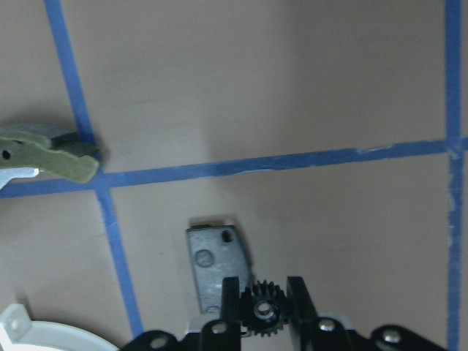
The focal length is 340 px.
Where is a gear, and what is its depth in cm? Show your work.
Pixel: (264, 310)
Endpoints: (262, 282), (265, 333)
Apparent size = √((265 − 262)² + (333 − 282)²) = 51 px
True size ≈ 2.2 cm
Depth = focal length × true size ÷ apparent size = 340 × 2.2 ÷ 51 = 14.7 cm
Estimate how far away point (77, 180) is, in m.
0.215
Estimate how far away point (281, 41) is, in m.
0.208
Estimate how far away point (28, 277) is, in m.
0.254
